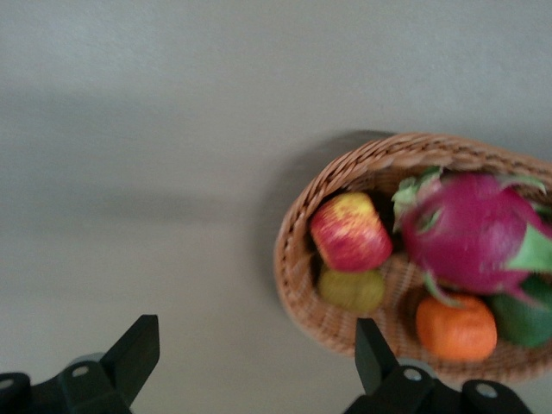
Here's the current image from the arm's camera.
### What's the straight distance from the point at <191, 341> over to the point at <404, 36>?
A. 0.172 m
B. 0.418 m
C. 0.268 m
B.

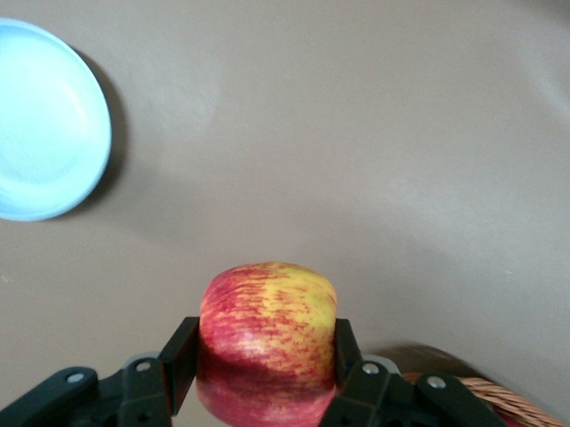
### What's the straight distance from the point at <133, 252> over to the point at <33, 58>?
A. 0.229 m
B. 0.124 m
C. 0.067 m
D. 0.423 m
A.

